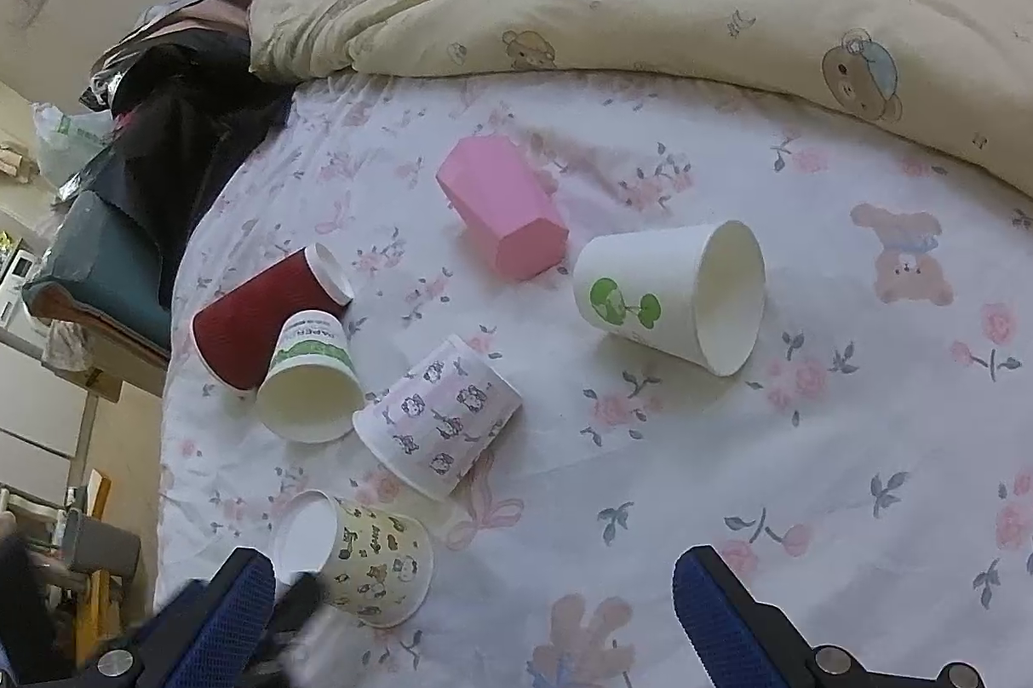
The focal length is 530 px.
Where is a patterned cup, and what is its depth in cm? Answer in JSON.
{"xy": [367, 562], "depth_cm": 25.0}
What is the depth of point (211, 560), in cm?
38.2
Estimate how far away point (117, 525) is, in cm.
159.7
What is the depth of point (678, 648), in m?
0.197
